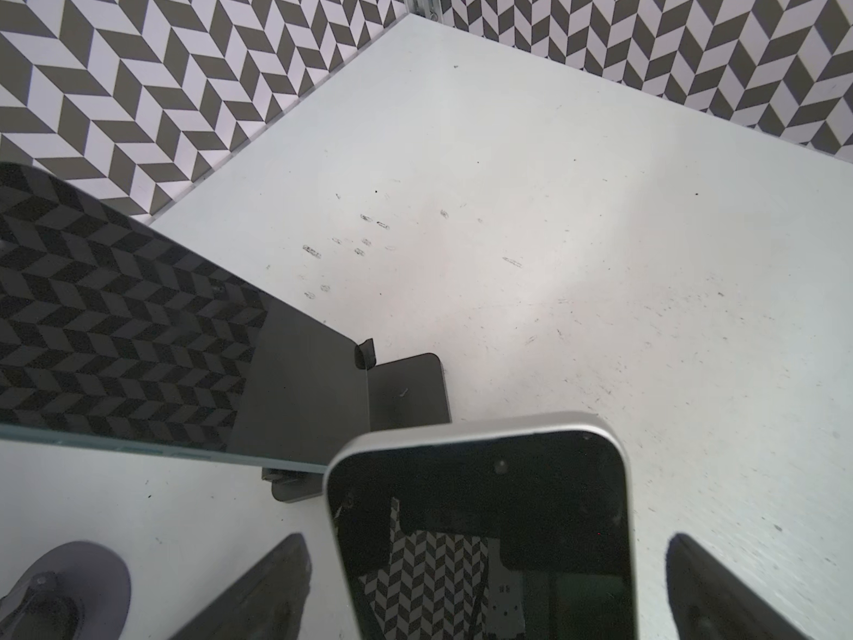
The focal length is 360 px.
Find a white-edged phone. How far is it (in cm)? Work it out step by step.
Position in the image: (482, 496)
Opposite edges: (335, 541), (630, 524)
Size in pixels = √((630 - 335)² + (541 - 524)²) = 295 px
Real size ≈ 7.4 cm
Distance from the camera = focal length × real size / size in pixels = 360 × 7.4 / 295 = 9.0 cm
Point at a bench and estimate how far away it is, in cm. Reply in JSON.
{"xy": [652, 213], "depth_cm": 29.4}
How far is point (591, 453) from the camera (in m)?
0.082
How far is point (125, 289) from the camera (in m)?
0.116
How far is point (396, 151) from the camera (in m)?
0.356
